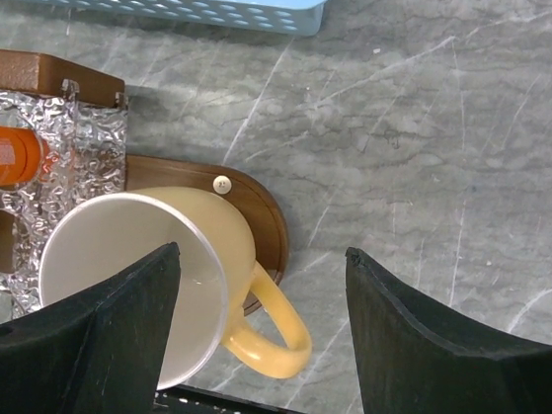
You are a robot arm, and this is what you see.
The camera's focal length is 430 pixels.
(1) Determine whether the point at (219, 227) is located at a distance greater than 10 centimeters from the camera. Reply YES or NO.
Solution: YES
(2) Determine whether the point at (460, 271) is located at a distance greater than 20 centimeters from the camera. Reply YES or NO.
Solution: YES
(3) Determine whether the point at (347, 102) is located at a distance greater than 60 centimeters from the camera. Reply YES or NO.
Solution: NO
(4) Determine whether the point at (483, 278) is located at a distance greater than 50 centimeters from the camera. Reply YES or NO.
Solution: NO
